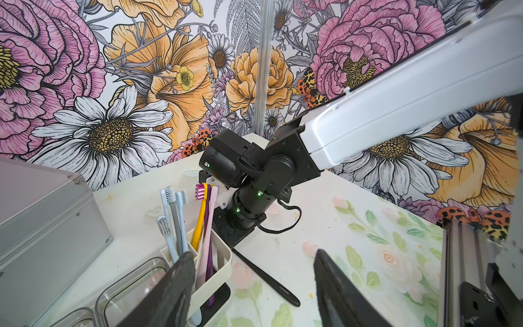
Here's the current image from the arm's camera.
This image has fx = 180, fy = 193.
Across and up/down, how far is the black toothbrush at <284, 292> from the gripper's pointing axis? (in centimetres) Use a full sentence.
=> It's 5.0 centimetres right and 25.7 centimetres down in the gripper's frame.
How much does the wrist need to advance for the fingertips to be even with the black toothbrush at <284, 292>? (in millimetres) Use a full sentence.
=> Along where the gripper points, the separation between its tips and the black toothbrush at <284, 292> is 128 millimetres.
